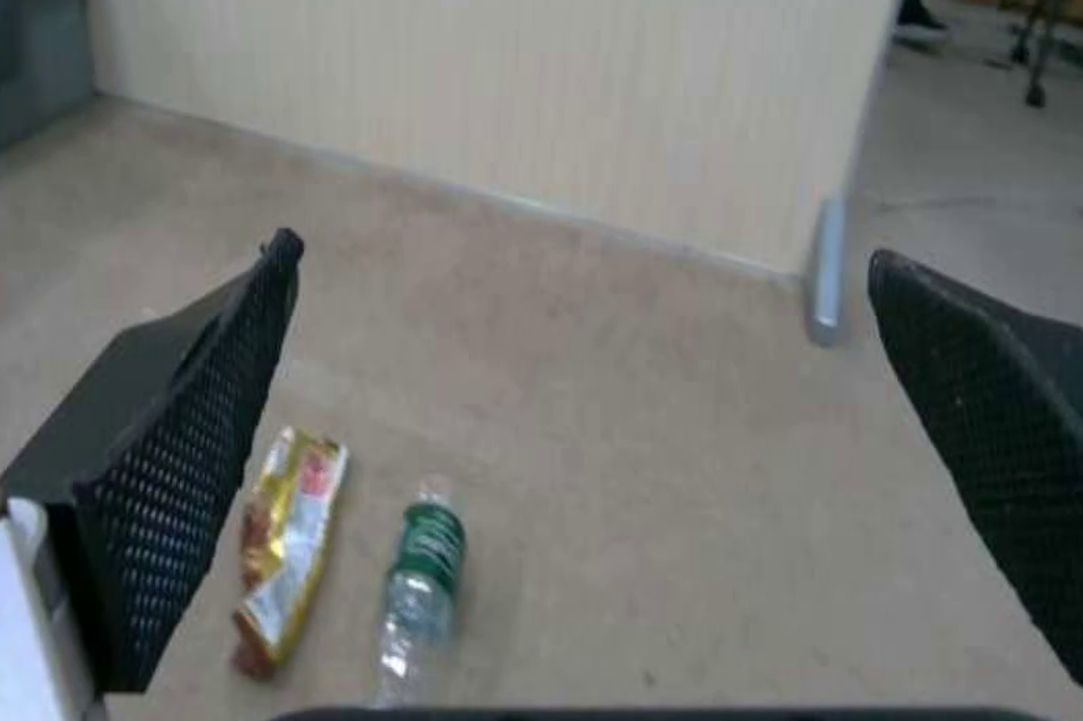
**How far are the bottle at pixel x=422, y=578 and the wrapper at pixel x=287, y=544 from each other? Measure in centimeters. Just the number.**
13.9

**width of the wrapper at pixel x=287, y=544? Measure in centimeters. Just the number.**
7.2

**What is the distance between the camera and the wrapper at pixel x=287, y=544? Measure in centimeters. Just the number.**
57.9

